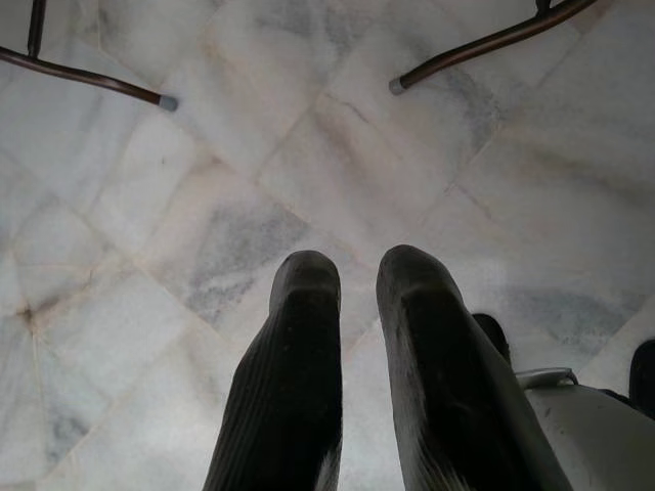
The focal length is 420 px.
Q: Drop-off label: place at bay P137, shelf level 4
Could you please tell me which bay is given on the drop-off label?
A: Bay P137
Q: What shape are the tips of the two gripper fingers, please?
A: Rounded
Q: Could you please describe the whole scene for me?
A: The view looks down on a floor of pale, marble-like tiles with grey and pinkish-brown veining. Two long dark gripper fingers reach in from the bottom, and two brown tubular legs with grey end caps show at the top. At the lower right there is a light grey rounded object with black items near it.
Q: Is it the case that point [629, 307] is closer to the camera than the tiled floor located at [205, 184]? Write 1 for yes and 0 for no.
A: 1
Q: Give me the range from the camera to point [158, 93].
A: About 0.752 meters.
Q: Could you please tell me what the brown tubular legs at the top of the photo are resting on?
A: The brown legs are resting on the tiled floor.
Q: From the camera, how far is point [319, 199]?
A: About 0.663 meters.
